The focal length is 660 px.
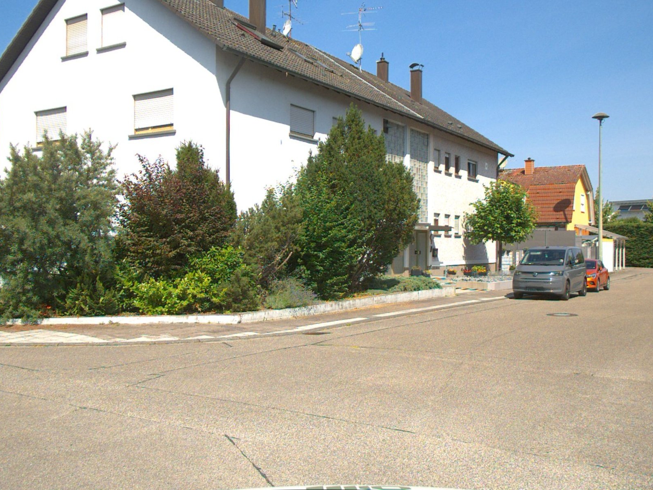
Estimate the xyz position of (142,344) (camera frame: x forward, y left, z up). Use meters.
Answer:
(11.21, 3.14, -1.61)

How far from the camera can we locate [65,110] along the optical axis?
2122 cm

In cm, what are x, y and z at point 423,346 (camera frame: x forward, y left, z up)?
(1087, -160, -159)

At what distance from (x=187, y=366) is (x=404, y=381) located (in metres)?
3.06

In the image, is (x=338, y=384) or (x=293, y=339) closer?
(x=338, y=384)

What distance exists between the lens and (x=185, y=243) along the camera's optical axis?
14245 mm

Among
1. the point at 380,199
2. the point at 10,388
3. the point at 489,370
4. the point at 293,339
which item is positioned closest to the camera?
the point at 10,388

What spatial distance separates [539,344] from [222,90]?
35.0ft

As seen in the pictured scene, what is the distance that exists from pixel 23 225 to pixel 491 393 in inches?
357

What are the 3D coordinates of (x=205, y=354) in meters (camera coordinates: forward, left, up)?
(10.12, 1.86, -1.60)

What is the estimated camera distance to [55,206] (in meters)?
12.6

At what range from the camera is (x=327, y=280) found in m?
17.8

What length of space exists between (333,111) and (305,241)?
7.08 metres

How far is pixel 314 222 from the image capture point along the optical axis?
1702 centimetres

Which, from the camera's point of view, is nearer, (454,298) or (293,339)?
(293,339)

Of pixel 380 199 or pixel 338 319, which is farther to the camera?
pixel 380 199

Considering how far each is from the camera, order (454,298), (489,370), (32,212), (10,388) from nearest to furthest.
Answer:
(10,388) → (489,370) → (32,212) → (454,298)

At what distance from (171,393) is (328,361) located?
2.77 m

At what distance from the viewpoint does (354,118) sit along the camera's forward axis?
776 inches

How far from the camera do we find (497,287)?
28084 millimetres

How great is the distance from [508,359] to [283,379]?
359 centimetres

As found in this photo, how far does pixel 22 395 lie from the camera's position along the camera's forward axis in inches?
280

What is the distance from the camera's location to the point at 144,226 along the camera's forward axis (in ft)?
46.7
